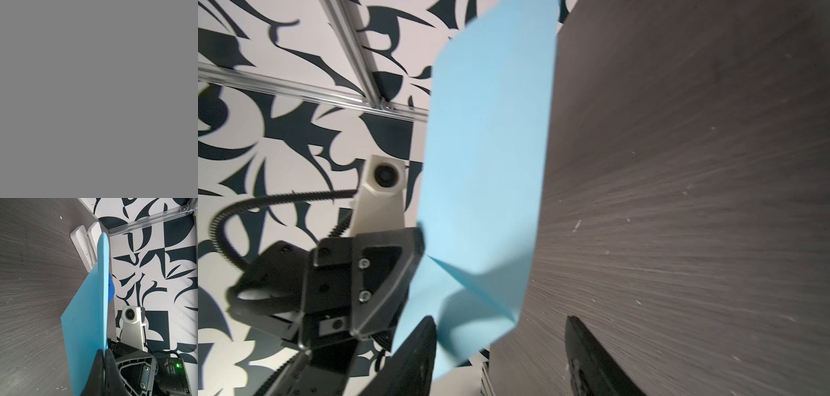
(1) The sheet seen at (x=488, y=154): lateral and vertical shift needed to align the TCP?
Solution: left: 0.3 cm / up: 6.5 cm
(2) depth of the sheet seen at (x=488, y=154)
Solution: 8.1 cm
